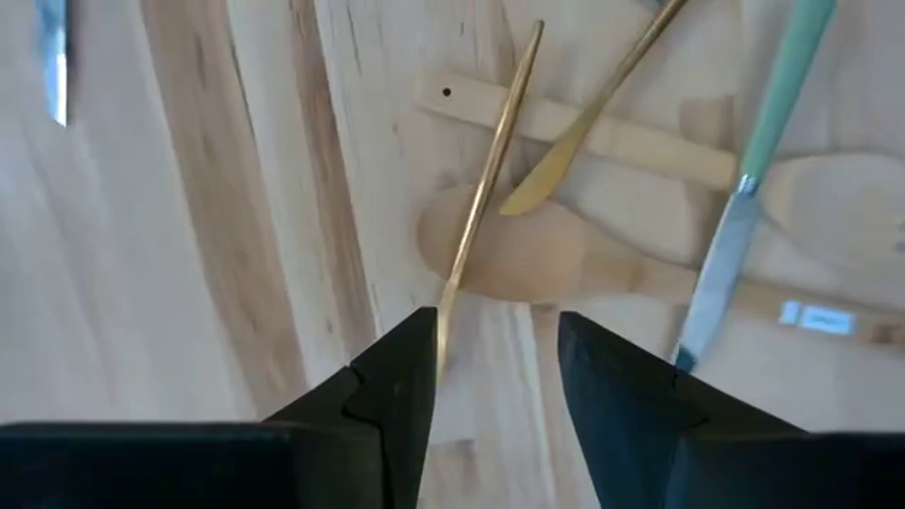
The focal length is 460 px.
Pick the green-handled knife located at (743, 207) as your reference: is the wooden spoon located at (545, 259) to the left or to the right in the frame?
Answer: Left
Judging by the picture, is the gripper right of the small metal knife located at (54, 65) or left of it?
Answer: Right
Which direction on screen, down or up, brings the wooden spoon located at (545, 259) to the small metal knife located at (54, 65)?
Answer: Up
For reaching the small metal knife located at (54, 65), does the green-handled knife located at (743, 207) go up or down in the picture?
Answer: Up
